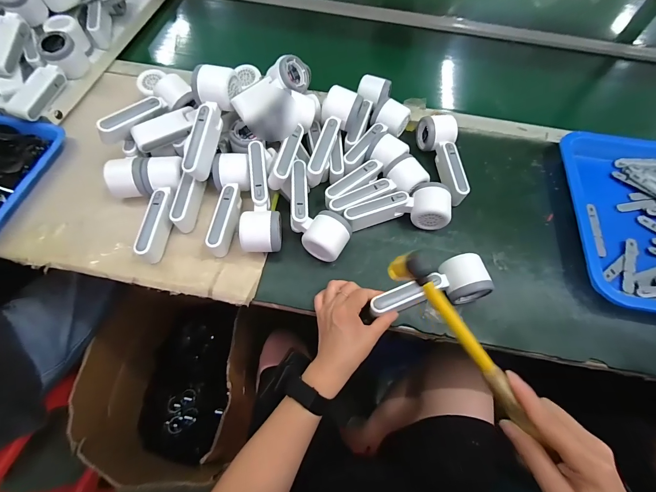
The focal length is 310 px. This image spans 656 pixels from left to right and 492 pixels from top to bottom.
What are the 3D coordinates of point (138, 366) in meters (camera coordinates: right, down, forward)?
(-0.528, 0.337, 0.866)

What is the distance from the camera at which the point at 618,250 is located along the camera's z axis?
48.1 centimetres

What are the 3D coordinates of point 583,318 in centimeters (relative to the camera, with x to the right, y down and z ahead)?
(36.6, 10.3, 44.4)

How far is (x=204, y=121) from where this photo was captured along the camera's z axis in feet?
1.454

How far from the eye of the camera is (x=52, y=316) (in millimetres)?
564

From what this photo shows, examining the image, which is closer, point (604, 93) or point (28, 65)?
point (28, 65)

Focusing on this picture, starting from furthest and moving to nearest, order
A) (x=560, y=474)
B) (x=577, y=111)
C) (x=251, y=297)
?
(x=577, y=111) → (x=251, y=297) → (x=560, y=474)

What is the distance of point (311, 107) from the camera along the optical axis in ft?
1.621

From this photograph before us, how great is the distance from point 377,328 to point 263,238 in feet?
0.644

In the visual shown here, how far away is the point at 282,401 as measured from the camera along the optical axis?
371 millimetres

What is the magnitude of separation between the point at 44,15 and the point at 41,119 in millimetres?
215

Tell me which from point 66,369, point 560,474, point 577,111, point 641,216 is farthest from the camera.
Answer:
point 577,111

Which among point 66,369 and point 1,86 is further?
point 66,369

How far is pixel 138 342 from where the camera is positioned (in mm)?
853

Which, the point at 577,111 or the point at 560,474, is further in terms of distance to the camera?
the point at 577,111

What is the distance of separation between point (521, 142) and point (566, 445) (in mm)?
525

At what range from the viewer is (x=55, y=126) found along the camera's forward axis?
21.88 inches

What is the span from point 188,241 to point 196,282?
0.067 meters

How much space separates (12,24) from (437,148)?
0.772m

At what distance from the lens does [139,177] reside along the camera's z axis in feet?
1.532

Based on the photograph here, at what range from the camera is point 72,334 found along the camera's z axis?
58.6cm

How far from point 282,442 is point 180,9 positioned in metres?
1.021

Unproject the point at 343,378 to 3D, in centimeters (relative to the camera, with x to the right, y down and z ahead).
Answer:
(1.8, 15.5, 36.2)
